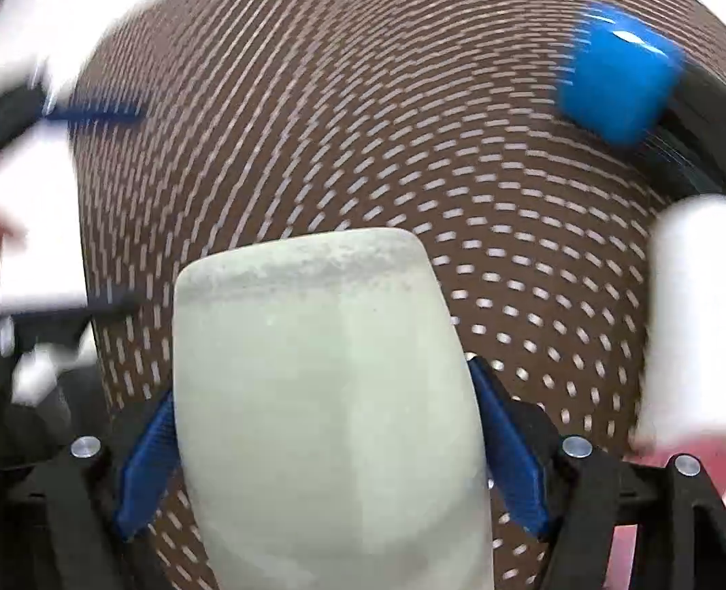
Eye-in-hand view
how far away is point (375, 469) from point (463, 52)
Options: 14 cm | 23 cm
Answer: 23 cm
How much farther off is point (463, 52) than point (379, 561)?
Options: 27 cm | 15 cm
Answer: 15 cm
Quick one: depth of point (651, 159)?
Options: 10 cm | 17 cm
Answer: 17 cm
